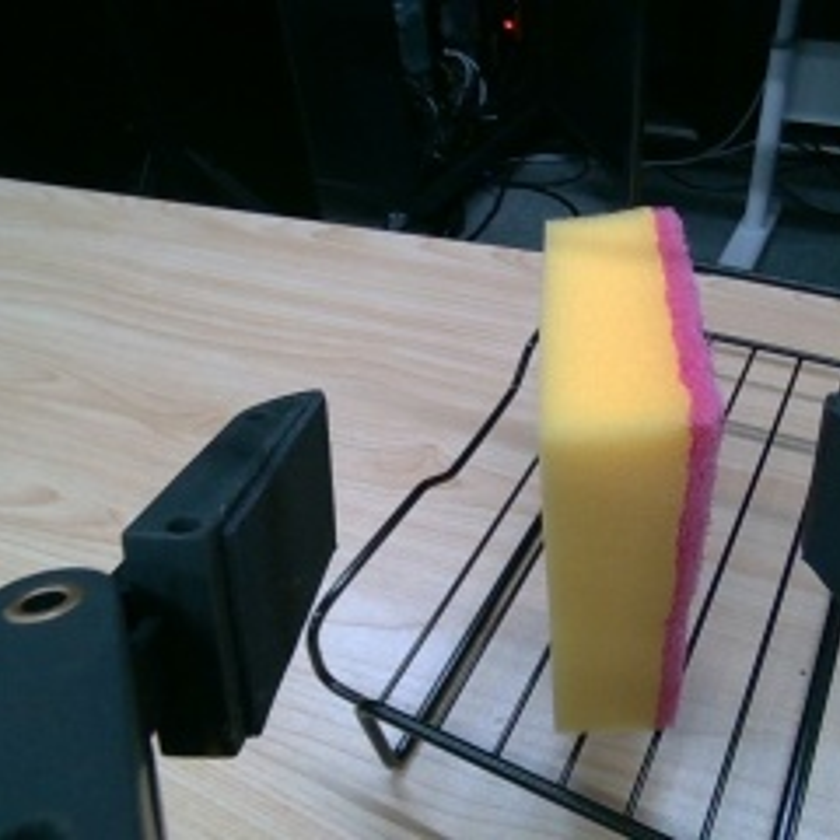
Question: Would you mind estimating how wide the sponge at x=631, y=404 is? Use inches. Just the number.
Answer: 1.1

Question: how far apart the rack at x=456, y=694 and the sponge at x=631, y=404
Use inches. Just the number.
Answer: 6.0

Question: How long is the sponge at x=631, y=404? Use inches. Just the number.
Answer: 4.9

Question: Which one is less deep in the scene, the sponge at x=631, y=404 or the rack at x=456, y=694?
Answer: sponge

